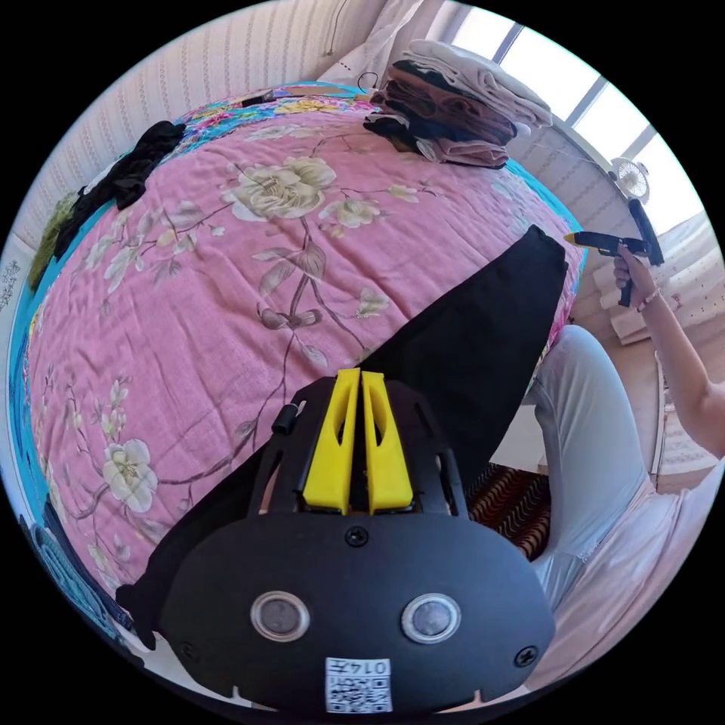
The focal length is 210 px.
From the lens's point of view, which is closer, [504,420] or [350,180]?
[504,420]

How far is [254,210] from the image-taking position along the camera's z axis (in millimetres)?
212

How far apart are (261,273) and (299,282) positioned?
4.5 centimetres

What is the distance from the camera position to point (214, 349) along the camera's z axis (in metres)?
0.167

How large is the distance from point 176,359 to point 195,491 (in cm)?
12.4

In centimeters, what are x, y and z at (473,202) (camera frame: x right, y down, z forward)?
(19.4, -30.5, 28.2)

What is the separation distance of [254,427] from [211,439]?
4.3 centimetres

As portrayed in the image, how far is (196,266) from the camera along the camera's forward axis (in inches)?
7.27

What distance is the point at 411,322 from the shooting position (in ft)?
0.670

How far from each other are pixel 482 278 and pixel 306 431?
0.889ft

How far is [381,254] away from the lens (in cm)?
21.6

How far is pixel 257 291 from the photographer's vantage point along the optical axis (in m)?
0.186

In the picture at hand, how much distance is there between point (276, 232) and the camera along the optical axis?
20.7cm

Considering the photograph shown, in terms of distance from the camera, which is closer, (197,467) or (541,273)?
(197,467)

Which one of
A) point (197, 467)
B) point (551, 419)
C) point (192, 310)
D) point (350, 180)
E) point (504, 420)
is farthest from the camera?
point (551, 419)

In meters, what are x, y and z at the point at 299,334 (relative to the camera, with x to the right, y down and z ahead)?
(-0.060, -0.033, 0.183)

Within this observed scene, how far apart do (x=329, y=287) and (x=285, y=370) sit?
0.091m

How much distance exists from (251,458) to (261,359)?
0.083 meters

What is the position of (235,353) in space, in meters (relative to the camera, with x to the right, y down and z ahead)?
(-0.117, -0.016, 0.169)

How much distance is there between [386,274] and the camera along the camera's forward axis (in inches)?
8.32

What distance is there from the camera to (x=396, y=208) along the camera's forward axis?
238 mm

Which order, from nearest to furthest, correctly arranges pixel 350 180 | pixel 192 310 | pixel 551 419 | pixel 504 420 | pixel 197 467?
pixel 197 467 < pixel 192 310 < pixel 504 420 < pixel 350 180 < pixel 551 419

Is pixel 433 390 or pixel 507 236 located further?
pixel 507 236
